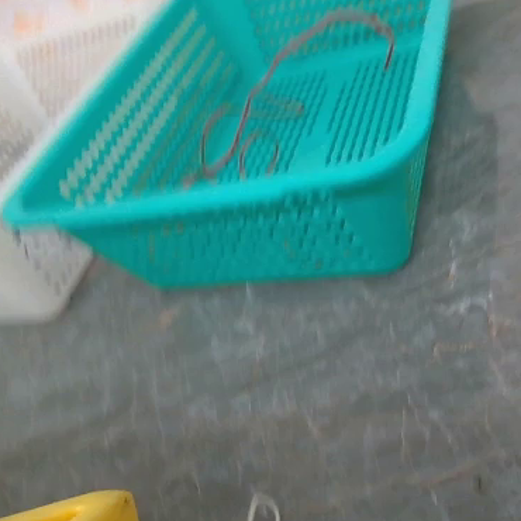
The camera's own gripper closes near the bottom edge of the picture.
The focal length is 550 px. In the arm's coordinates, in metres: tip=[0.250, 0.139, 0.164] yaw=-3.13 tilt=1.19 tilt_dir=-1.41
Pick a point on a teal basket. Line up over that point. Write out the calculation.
Teal basket: at (259, 216)
Going straight down, the gripper lands: below the image
Gap right in the image ≈ -0.067 m
Gap up in the image ≈ 0.186 m
Image right, in the arm's axes = (cos(yaw), sin(yaw)) = (cos(-3.13), sin(-3.13)) = (-1.000, -0.012)
Image up, in the arm's axes = (-sin(yaw), cos(yaw)) = (0.012, -1.000)
Move = gap right * image right + gap up * image up = -0.067 * (-1.000, -0.012) + 0.186 * (0.012, -1.000) = (0.069, -0.185) m
New position = tip + move = (0.250, 0.139) + (0.069, -0.185) = (0.319, -0.046) m
Distance to move = sqrt(0.069^2 + (-0.185)^2) = 0.197 m
Already lined up (within 0.02 m)? 0.197 >= 0.02, so no
